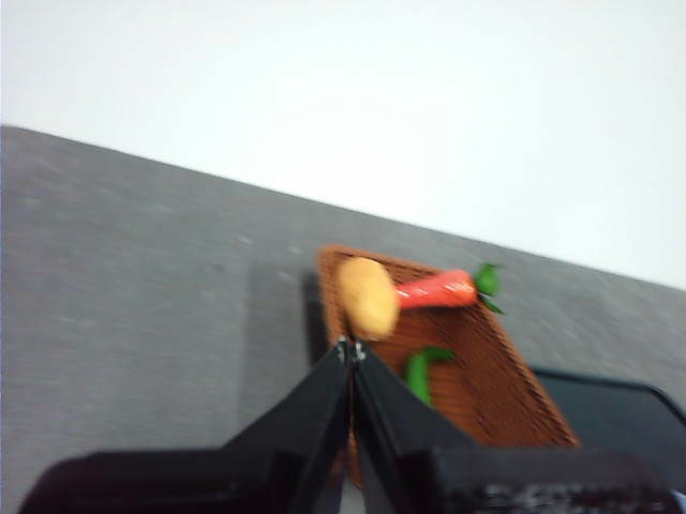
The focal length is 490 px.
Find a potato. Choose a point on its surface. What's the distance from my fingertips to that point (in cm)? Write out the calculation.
Where the fingertips would meet: at (350, 356), depth ≈ 13.3 cm
Potato: at (370, 302), depth ≈ 45.7 cm
Ahead = object depth - fingertip depth = 45.7 - 13.3 = 32.4 cm
Right of the fingertips ≈ 1.8 cm
Down from the fingertips ≈ 1.5 cm
Total distance = √(ahead² + right² + down²) = √(32.4² + 1.8² + 1.5²) = 32.5 cm
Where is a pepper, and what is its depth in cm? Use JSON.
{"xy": [418, 363], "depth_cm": 45.2}
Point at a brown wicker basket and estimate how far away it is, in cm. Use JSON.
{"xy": [487, 391], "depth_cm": 46.4}
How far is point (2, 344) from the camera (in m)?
0.36
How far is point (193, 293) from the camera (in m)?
0.48
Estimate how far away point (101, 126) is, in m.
0.70
